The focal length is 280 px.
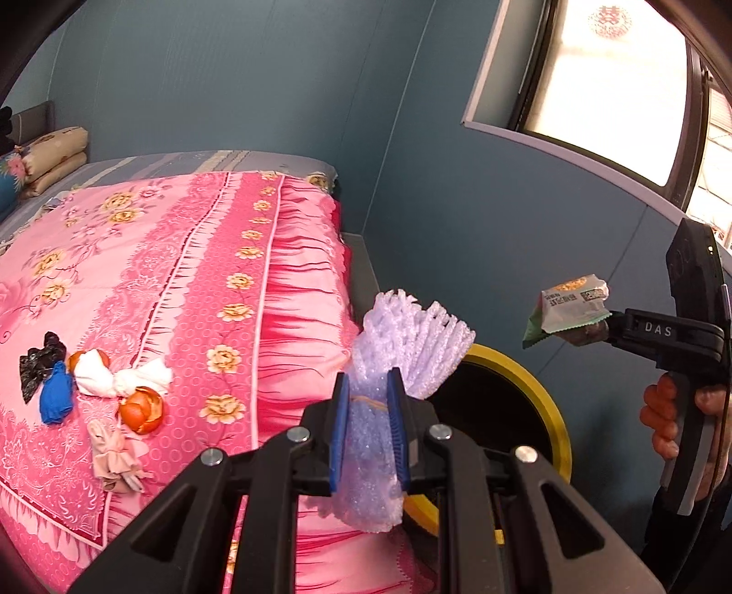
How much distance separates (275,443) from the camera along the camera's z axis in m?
0.07

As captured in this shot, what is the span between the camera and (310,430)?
0.08 m

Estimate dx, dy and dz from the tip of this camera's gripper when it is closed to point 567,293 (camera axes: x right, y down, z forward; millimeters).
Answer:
(136, -47, 24)

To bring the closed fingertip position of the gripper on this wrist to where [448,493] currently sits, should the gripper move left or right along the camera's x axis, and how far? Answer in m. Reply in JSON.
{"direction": "right", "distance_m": 0.021}

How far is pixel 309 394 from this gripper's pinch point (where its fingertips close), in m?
0.23

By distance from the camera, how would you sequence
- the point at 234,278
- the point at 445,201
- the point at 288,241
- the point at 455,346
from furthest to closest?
1. the point at 445,201
2. the point at 288,241
3. the point at 234,278
4. the point at 455,346

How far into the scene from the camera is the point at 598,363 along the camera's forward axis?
1.085 ft

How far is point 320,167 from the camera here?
1.30m

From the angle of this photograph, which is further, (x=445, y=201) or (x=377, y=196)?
(x=377, y=196)

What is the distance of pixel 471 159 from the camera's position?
0.71 m

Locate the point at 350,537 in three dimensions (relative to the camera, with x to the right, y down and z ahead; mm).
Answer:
(-16, 229, 216)

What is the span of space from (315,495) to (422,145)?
49.22 inches

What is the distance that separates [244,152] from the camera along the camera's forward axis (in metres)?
1.30

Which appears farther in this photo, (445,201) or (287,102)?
(287,102)

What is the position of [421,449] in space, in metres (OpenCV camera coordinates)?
(0.017, 0.042, 0.077)

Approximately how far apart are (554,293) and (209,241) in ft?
1.99

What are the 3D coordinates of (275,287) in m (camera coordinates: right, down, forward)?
(-0.160, -0.041, 0.480)

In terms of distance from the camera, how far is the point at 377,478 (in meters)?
0.09

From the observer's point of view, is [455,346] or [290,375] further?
[290,375]

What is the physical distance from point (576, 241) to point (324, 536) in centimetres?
56.9

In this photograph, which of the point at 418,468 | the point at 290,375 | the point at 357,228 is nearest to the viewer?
the point at 418,468

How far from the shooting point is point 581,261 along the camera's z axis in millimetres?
379

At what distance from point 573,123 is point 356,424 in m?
0.90

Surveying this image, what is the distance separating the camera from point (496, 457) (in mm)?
74

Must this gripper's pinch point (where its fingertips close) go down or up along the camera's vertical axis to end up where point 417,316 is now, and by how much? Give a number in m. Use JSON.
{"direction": "up", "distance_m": 0.032}

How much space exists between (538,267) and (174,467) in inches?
26.06

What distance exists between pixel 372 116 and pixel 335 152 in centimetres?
31.1
